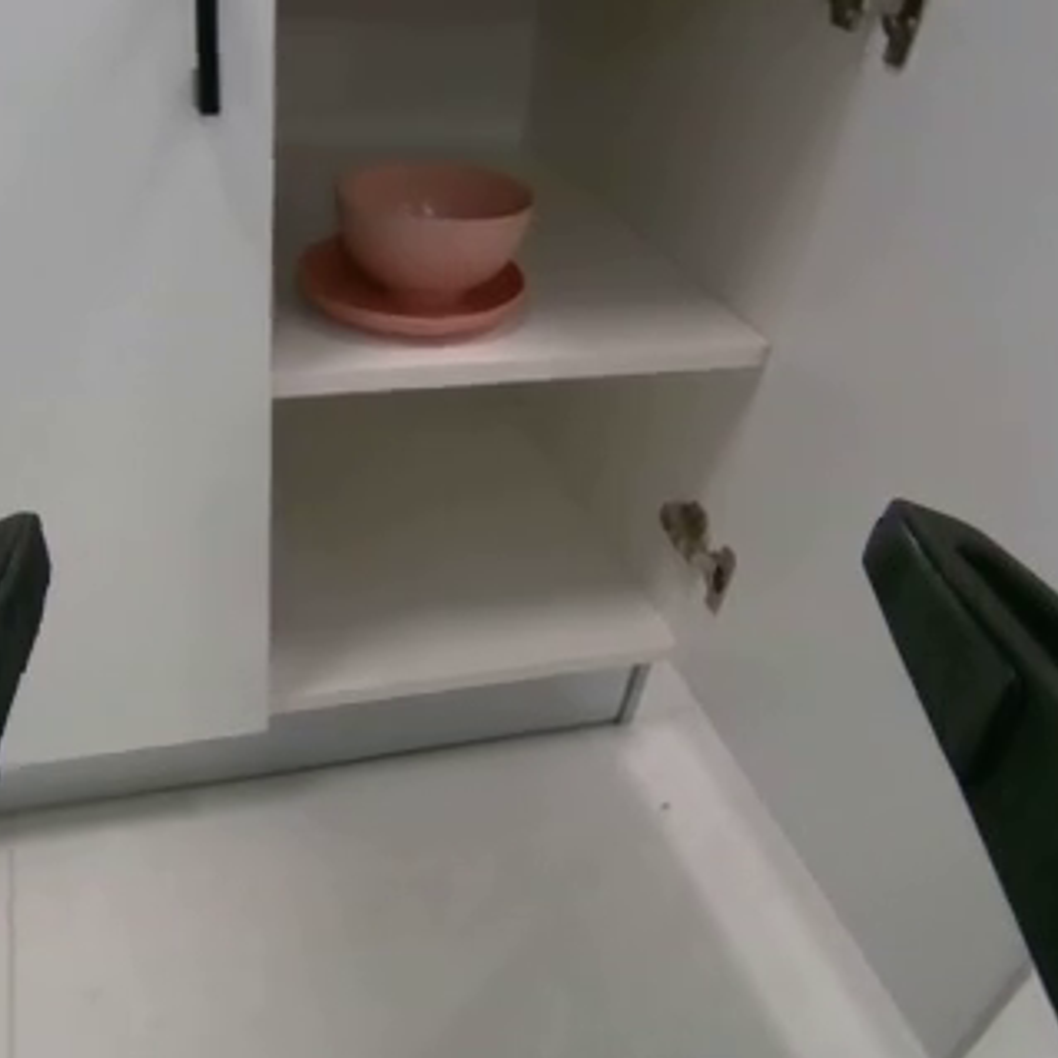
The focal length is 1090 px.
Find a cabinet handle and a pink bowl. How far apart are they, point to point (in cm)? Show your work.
Cabinet handle: at (210, 64), depth ≈ 51.9 cm
Pink bowl: at (432, 237), depth ≈ 70.6 cm
Offset in the image plane ≈ 11.6 cm
Depth offset = 70.6 − 51.9 = 18.7 cm
Total distance = √(offset in the image plane² + depth offset²) = √(11.6² + 18.7²) = 22.0 cm
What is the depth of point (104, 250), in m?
0.58
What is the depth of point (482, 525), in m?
1.01
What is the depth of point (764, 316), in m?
0.76
